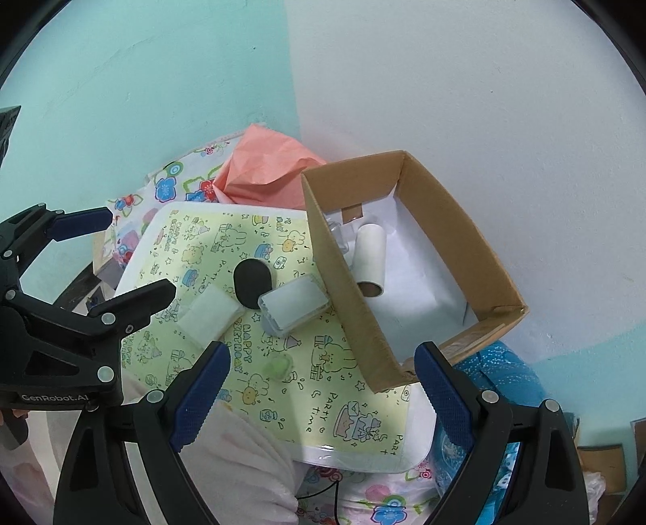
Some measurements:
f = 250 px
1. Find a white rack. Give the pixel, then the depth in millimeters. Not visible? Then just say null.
null
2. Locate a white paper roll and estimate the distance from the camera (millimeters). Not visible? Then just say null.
column 369, row 258, 303 mm
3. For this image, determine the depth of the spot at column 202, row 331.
Approx. 274 mm
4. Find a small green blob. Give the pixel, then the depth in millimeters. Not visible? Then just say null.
column 276, row 367, 290 mm
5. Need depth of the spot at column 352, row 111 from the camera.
Approx. 336 mm
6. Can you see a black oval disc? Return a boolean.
True
